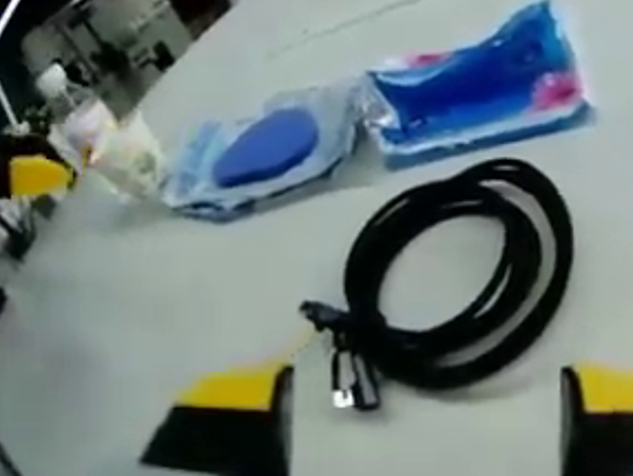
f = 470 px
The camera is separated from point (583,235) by 0.171 meters.
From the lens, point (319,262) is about 0.261 meters away.
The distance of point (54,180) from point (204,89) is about 0.387 meters.
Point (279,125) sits 0.379 meters from the camera.
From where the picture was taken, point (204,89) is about 0.659 meters away.
